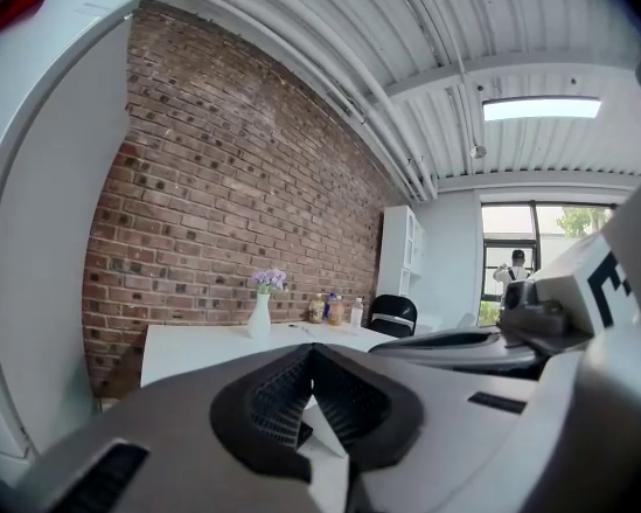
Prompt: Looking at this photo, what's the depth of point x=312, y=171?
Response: About 117.1 centimetres.

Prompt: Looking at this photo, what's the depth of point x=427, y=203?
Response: About 266.7 centimetres.

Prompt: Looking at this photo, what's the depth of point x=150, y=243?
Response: About 53.8 centimetres.

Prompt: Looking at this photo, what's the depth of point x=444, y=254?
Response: About 236.4 centimetres.

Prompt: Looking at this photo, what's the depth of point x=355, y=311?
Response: About 99.9 centimetres.

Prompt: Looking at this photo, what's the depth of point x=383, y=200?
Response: About 200.9 centimetres.

